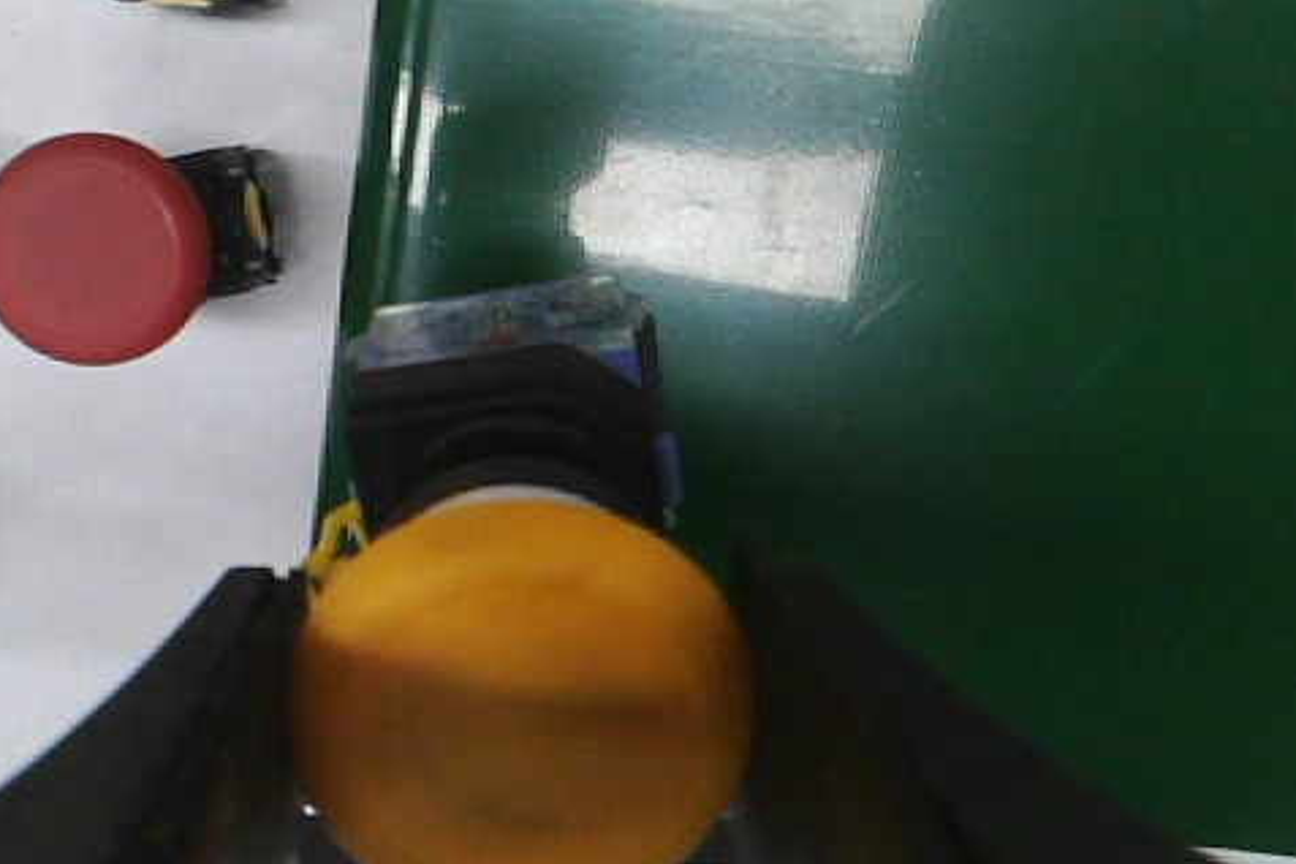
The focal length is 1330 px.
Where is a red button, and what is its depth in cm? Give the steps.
Pixel: (91, 232)
Opposite edges: (92, 134), (92, 362)
Span in pixels = 362 - 134 = 228 px
True span: about 3.7 cm
Depth = focal length * true span / span in pixels = 1330 * 3.7 / 228 = 21.6 cm
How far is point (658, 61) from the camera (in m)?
0.218
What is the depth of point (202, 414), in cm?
29.8
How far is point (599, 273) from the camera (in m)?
0.223
